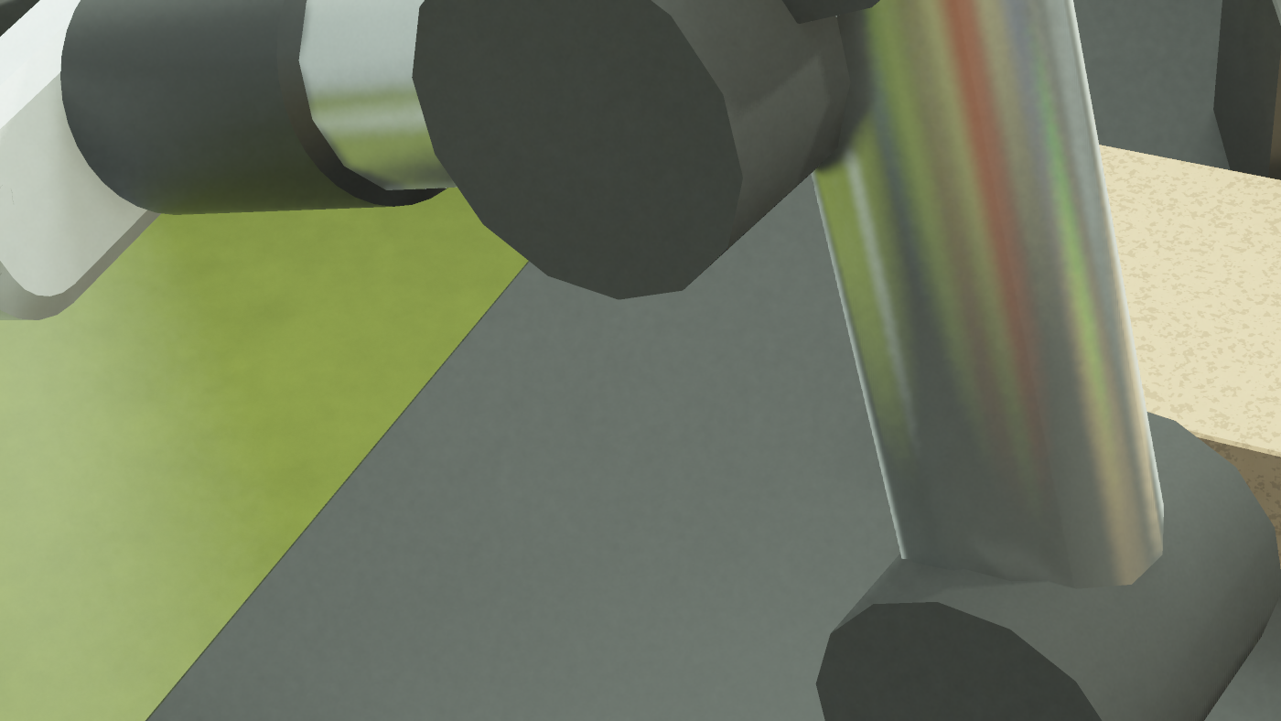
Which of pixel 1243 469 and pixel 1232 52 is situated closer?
pixel 1243 469

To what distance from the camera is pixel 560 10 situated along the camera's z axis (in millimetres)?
393

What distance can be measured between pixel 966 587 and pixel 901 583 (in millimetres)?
14

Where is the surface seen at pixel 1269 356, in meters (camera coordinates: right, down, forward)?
(0.160, -0.001, 0.677)

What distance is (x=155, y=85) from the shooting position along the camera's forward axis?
484 millimetres

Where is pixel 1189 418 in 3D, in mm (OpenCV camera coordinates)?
(136, 14, 658)

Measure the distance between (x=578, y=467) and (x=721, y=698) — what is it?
10.0 cm

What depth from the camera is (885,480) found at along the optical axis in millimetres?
465

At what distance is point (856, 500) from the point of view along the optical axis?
698mm

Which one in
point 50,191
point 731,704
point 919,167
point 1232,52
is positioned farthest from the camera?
point 1232,52

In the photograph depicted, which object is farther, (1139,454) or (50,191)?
(50,191)

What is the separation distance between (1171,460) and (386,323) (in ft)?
5.036

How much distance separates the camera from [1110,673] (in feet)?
1.455

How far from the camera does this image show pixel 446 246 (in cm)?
206.6

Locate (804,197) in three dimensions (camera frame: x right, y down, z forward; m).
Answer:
(0.051, -0.050, 0.820)

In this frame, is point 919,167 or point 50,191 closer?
point 919,167

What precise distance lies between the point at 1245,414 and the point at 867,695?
224mm

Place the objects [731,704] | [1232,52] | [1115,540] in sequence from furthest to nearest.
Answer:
[1232,52]
[731,704]
[1115,540]

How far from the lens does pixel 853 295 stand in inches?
17.24

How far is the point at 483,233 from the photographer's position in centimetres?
207.8

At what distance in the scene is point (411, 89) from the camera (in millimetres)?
441

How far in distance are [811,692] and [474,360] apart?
16.9 cm

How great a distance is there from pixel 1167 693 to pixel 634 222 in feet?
0.420
